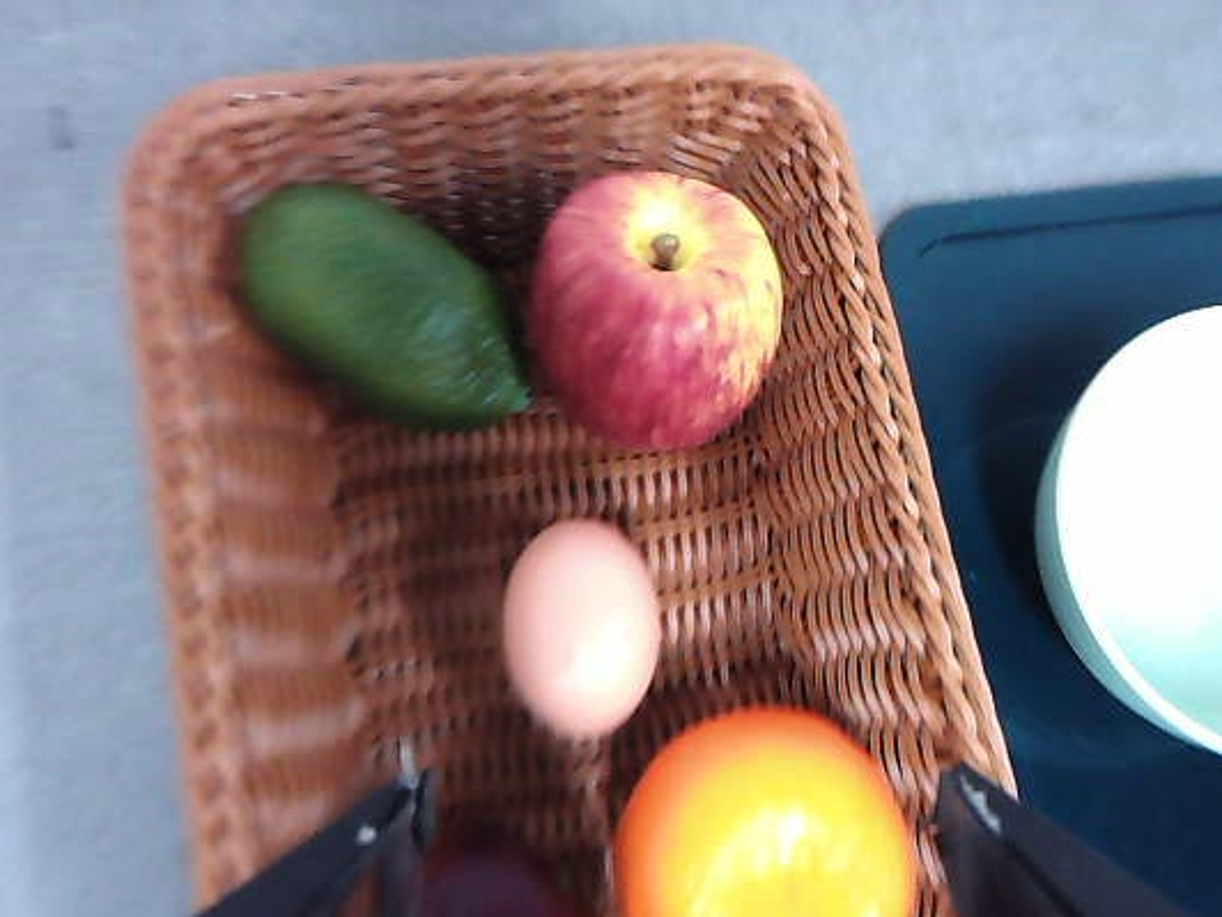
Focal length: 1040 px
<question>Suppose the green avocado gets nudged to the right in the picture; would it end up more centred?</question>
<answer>Yes</answer>
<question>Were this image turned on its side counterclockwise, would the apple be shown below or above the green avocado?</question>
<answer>Above</answer>
